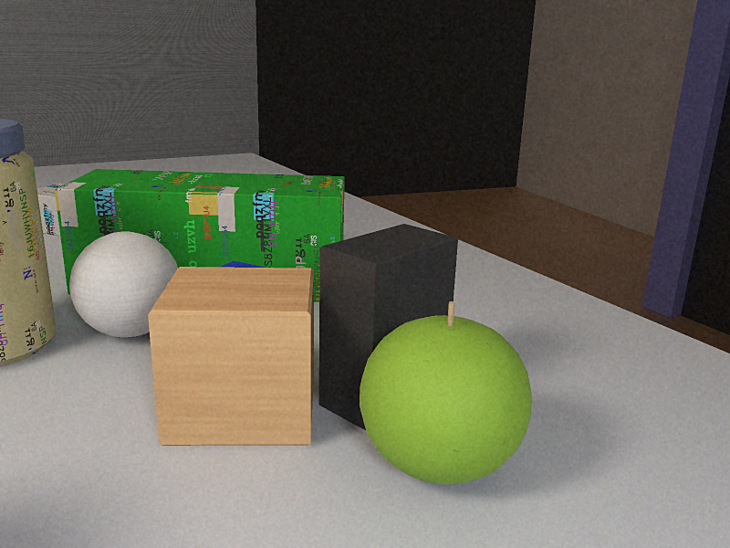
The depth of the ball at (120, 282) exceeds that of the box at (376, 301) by three inches.
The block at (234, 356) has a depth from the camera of twelve inches.
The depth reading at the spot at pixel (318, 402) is fourteen inches.
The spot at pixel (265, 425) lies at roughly twelve inches from the camera.
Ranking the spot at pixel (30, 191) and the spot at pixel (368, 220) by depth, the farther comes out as the spot at pixel (368, 220).
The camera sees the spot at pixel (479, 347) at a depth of ten inches.
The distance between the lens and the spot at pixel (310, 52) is one hundred thirty inches.
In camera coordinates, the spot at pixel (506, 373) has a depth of ten inches.
